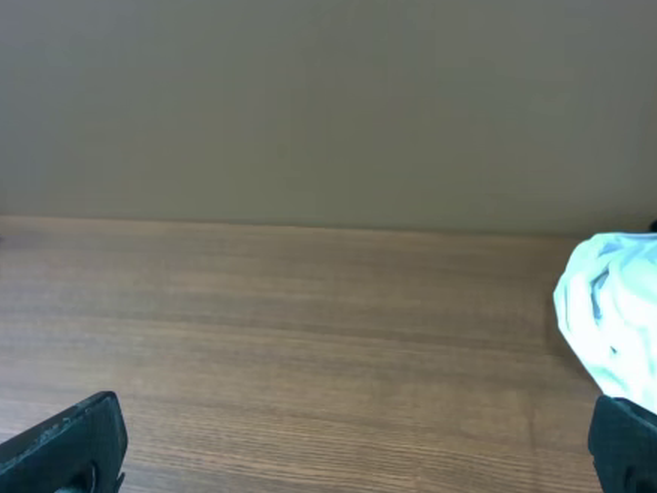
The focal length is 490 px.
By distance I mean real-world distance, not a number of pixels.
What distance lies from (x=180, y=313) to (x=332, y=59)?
0.320 m

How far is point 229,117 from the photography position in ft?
1.990

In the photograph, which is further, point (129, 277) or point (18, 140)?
point (18, 140)

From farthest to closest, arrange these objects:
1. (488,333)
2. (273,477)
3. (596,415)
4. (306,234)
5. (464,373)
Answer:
(306,234) → (488,333) → (464,373) → (273,477) → (596,415)

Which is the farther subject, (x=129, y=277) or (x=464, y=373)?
(x=129, y=277)

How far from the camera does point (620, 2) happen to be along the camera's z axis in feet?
1.496

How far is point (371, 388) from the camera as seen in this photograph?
373 mm

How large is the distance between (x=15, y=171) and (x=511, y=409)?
2.357 feet

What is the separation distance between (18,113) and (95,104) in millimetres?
116

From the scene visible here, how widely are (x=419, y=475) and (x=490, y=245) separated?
1.126 ft

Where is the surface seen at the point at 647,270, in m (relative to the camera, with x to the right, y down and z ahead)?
(0.311, 0.024, 0.448)

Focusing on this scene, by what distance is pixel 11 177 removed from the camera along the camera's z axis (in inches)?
28.50

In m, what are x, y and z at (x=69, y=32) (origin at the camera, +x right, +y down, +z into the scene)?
(-0.308, -0.257, 0.601)

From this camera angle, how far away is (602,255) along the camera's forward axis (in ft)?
1.656

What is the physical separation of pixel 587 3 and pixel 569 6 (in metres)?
0.017

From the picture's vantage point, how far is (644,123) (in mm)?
503

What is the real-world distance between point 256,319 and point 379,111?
27.7 centimetres

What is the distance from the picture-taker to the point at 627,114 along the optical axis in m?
0.503

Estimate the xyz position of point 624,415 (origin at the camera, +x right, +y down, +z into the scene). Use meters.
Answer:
(0.052, 0.030, 0.081)

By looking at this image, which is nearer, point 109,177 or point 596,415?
point 596,415

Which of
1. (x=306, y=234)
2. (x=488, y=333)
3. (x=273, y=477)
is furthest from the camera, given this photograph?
(x=306, y=234)

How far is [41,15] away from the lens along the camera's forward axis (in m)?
0.600

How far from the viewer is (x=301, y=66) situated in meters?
0.558
